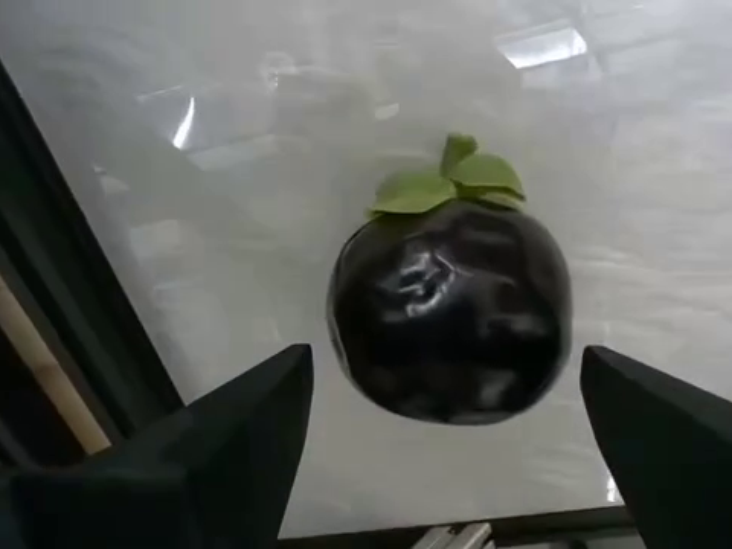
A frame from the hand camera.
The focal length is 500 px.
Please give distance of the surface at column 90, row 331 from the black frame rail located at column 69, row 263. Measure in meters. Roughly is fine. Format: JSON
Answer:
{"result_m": 0.03}
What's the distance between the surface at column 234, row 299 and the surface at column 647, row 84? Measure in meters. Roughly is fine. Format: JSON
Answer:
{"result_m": 0.15}
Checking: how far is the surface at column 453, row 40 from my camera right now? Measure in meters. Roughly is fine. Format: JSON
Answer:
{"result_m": 0.13}
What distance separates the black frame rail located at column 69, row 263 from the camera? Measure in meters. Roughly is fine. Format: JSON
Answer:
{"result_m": 0.17}
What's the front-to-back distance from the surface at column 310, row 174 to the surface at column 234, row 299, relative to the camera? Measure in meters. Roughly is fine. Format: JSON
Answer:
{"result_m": 0.03}
